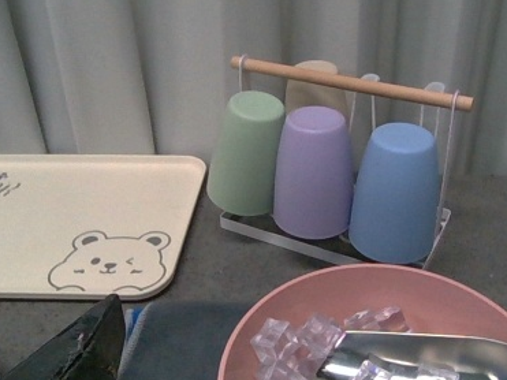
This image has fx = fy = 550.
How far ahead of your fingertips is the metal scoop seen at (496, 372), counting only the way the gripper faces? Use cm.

14.3

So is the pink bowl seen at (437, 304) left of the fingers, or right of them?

right

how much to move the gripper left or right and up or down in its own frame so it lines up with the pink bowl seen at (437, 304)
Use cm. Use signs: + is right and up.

(9.7, -20.2)

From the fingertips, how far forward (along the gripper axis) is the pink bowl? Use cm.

22.4

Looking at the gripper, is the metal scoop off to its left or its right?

right

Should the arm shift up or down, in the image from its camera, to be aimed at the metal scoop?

down

